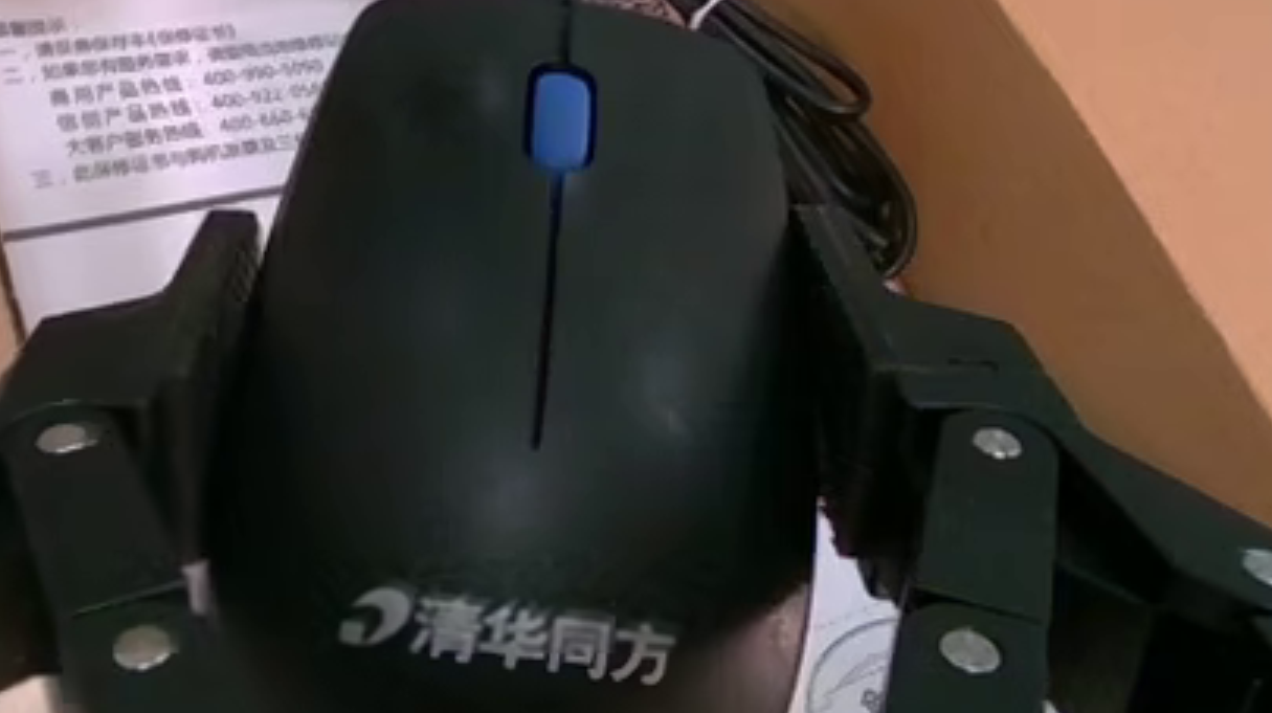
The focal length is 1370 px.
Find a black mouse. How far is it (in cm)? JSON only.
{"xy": [510, 469], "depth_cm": 12.1}
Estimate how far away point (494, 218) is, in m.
0.134
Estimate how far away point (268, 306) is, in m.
0.139
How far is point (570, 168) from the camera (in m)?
0.138
